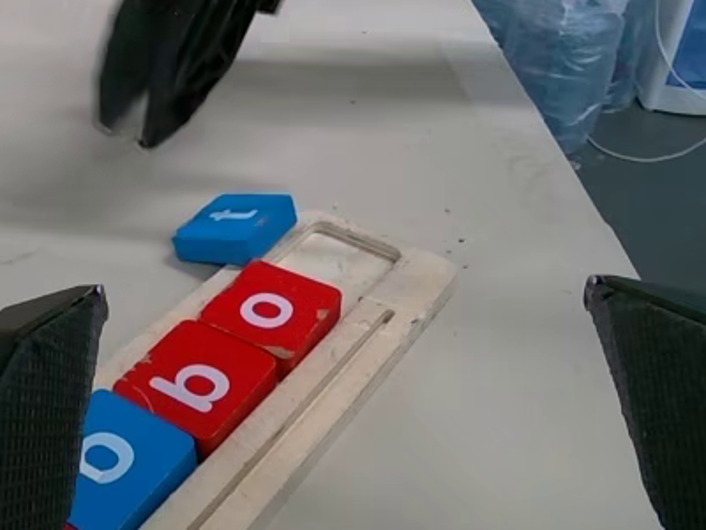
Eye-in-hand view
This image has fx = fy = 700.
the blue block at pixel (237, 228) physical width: 0.04 meters
